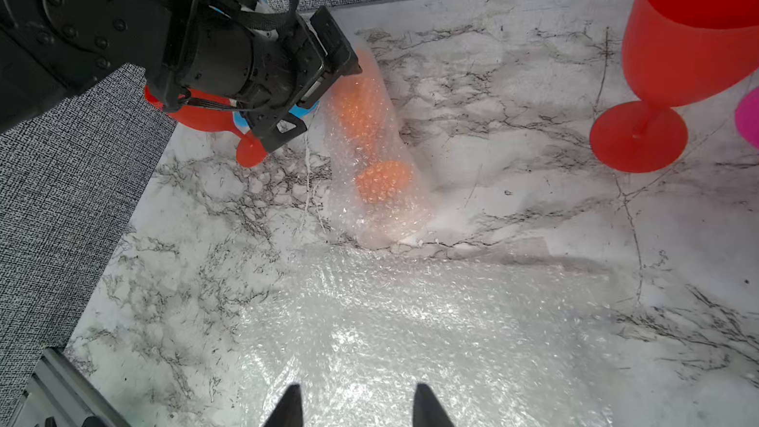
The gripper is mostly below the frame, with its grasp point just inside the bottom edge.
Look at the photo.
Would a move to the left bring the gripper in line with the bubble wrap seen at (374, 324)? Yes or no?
no
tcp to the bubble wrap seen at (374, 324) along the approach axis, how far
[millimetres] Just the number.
219
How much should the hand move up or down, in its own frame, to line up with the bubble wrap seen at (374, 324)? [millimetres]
176 down
